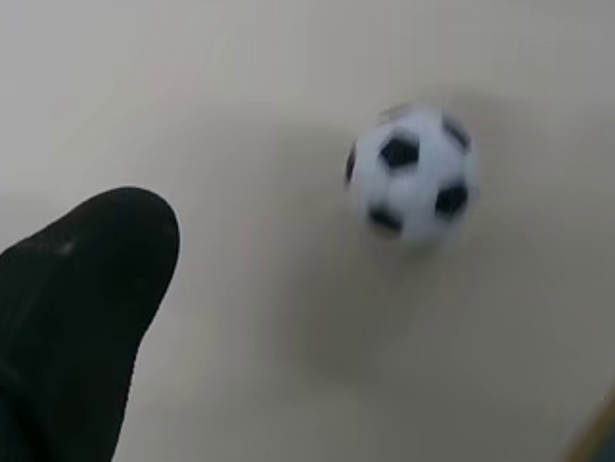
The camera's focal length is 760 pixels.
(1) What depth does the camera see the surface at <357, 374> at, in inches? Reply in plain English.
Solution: The range from the camera to the surface at <357, 374> is 4.9 inches.
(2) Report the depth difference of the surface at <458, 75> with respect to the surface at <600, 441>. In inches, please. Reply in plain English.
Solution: How much farther the surface at <458, 75> is than the surface at <600, 441> from the camera: 1.1 inches.
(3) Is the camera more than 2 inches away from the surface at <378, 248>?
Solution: Yes.
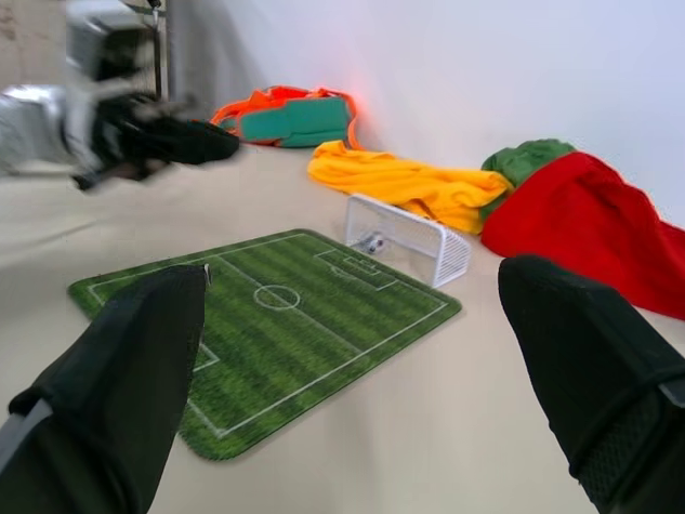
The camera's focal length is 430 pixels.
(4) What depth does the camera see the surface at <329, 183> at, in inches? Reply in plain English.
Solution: The range from the camera to the surface at <329, 183> is 25.8 inches.
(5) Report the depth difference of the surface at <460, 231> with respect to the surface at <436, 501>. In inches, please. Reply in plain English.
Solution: How much farther the surface at <460, 231> is than the surface at <436, 501> from the camera: 14.0 inches.
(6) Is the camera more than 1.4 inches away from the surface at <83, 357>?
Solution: Yes.
